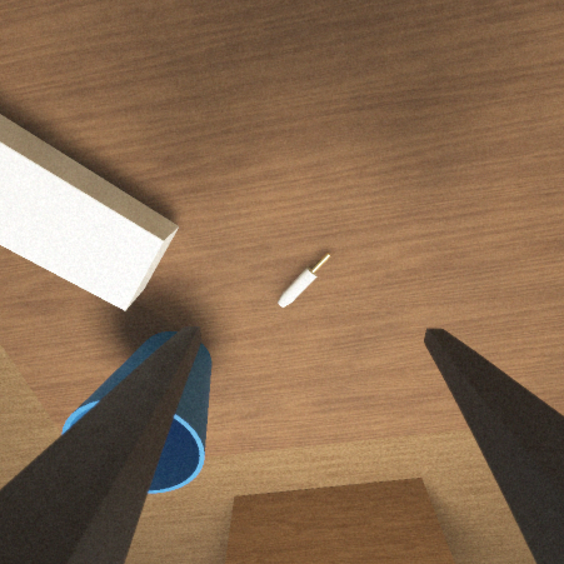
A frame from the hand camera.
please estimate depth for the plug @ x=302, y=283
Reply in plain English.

Depth: 0.237 m.

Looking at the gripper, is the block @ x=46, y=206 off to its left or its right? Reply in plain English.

The block @ x=46, y=206? left.

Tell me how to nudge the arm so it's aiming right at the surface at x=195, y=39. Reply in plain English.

Correction is 0.062 m to the left and 0.121 m up.

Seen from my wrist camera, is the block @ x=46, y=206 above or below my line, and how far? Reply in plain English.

Move 0.039 m up.

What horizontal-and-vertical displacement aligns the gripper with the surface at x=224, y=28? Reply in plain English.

The move is 0.046 m to the left and 0.126 m up.

